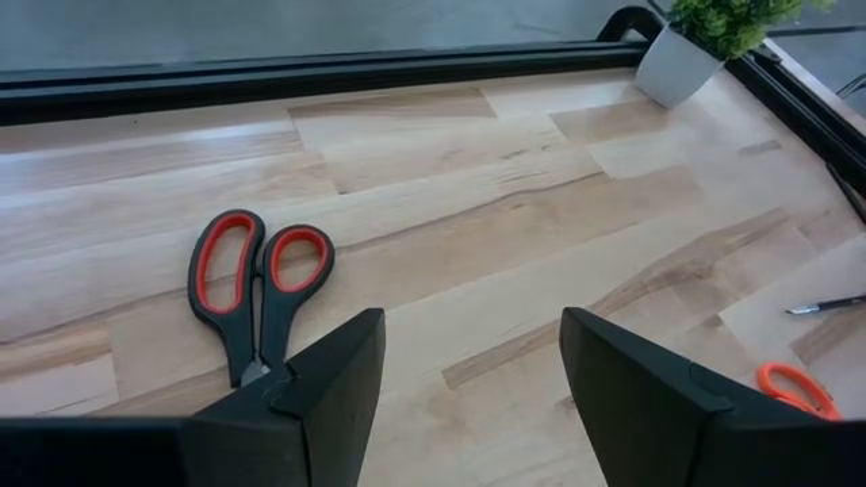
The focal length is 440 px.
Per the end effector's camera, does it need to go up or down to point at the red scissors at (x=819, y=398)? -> Down.
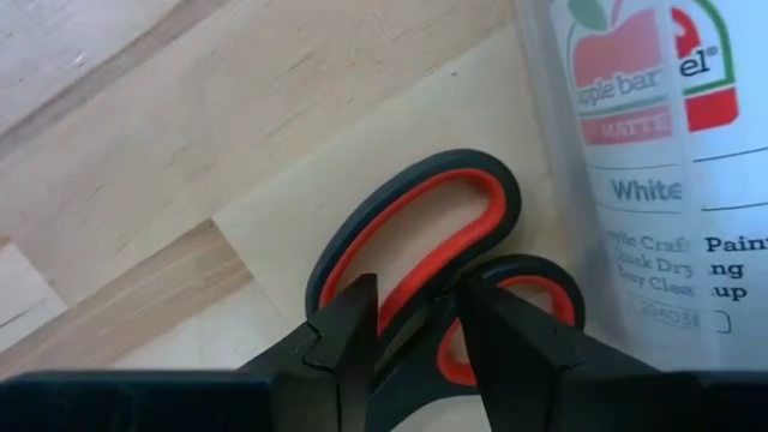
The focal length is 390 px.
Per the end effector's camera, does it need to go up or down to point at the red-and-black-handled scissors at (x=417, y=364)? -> Down.
